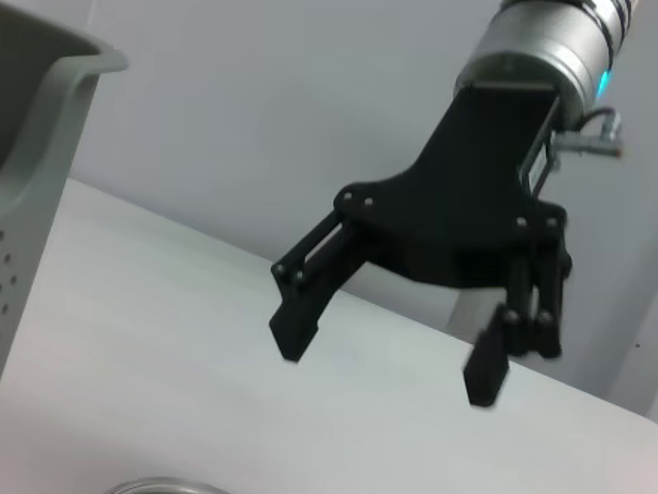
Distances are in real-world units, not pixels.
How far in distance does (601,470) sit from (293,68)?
1.371 feet

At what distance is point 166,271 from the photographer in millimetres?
709

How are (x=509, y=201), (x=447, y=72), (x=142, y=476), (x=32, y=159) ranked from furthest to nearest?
(x=447, y=72)
(x=142, y=476)
(x=509, y=201)
(x=32, y=159)

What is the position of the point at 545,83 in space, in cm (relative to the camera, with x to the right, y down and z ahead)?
(8.9, -6.8, 38.1)

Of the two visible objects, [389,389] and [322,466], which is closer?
[322,466]

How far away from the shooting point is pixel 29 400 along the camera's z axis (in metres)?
0.46

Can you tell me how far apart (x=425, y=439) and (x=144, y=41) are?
0.46m

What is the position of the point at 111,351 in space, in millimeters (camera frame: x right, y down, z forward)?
(-131, 63, 546)

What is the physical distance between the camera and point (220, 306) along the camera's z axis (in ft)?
2.22

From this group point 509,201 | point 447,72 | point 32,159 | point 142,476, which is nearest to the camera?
point 32,159

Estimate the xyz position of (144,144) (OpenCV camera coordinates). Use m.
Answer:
(-0.174, -0.097, 0.850)

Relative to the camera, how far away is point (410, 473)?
531mm

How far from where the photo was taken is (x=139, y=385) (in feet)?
1.70

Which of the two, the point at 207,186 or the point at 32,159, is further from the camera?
the point at 207,186

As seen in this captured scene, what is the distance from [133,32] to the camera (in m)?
0.83

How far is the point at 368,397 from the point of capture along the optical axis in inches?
24.12

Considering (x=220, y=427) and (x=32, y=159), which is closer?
(x=32, y=159)

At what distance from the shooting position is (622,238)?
0.94 meters

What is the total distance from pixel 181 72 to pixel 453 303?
1.072 ft

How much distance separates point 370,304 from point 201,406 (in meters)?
0.31

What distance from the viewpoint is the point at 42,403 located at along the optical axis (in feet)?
1.52

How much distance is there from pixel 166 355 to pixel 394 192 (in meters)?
0.27

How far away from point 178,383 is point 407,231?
25.4cm
